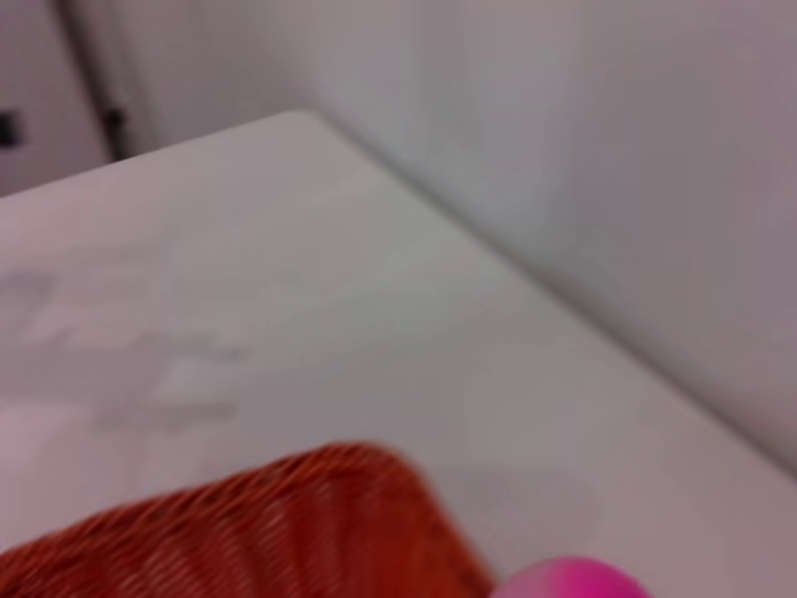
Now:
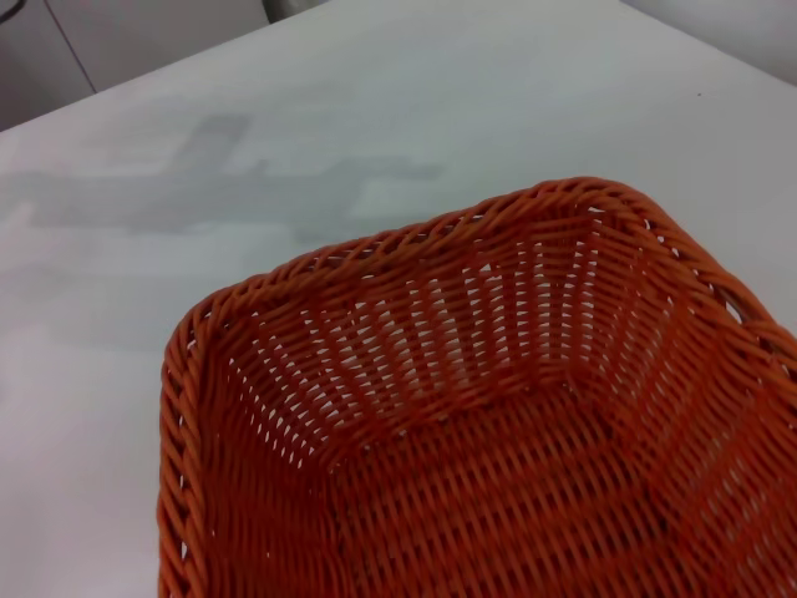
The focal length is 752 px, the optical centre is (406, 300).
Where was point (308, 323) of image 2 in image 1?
[101, 576]
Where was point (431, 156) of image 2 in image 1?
[241, 334]
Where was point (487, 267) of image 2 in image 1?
[279, 511]
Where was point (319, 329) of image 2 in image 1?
[112, 581]
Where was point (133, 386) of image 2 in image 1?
out of view
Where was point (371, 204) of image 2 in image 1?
[179, 387]
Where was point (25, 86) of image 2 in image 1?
out of view
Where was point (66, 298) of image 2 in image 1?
out of view
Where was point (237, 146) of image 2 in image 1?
[39, 309]
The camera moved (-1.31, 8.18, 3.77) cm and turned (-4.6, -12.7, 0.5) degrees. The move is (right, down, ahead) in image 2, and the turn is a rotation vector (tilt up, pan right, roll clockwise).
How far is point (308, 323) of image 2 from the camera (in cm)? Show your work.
In image 1: (101, 576)
Lens distortion: small
Corrected for the turn = (101, 576) rotated by (4.6, 12.7, -0.5) degrees = (289, 497)
Disparity in y = 497 - 323 = 174 px
Pixels from centre = 497 - 300 = 197 px
Depth = (focal length * move down - pixels from centre * move ahead) / disparity = (752 * 8.18 - 197 * 3.77) / 174 = (6151.36 - 742.69) / 174 = 5408.67 / 174 = 31.1 cm
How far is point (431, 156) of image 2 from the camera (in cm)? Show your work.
In image 1: (241, 334)
Lens distortion: small
Corrected for the turn = (241, 334) rotated by (4.6, 12.7, -0.5) degrees = (410, 274)
Disparity in y = 274 - 156 = 118 px
Pixels from centre = 274 - 300 = -26 px
Depth = (focal length * move down - pixels from centre * move ahead) / disparity = (752 * 8.18 - (-26) * 3.77) / 118 = (6151.36 - (-98.02)) / 118 = 6249.38 / 118 = 53.0 cm
